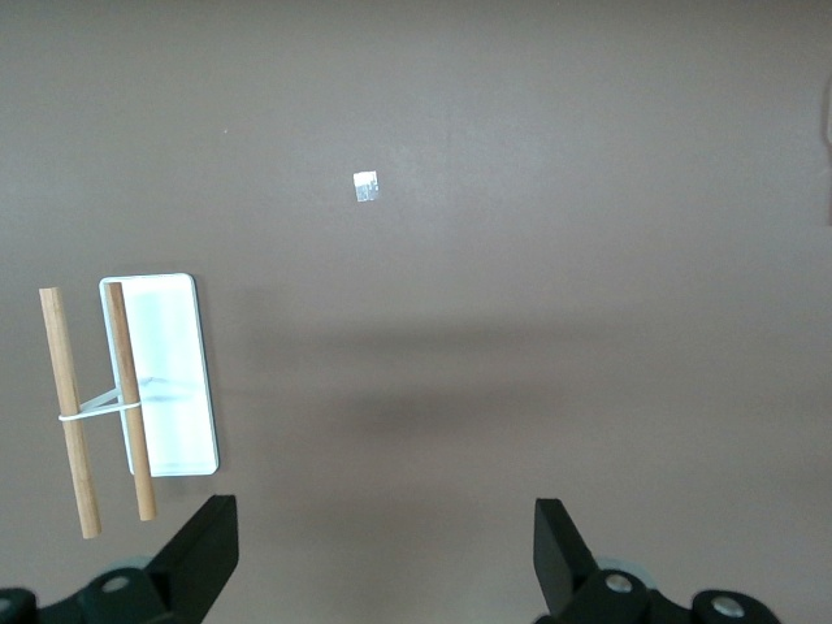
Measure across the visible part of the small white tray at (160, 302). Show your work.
Physical size ~ 23.9 cm
Opposite edges: (146, 276), (173, 474)
Size in pixels = sqrt((173 - 146)**2 + (474 - 276)**2) = 200 px
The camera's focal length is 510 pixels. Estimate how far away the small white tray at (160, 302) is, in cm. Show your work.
Depth = focal length * physical size / size in pixels = 510 * 23.9 / 200 = 60.9 cm
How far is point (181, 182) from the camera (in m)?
0.55
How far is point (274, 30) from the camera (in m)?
0.52
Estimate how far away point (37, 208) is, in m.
0.56
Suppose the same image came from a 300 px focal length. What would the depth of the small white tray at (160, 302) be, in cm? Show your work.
Depth = focal length * physical size / size in pixels = 300 * 23.9 / 200 = 35.9 cm
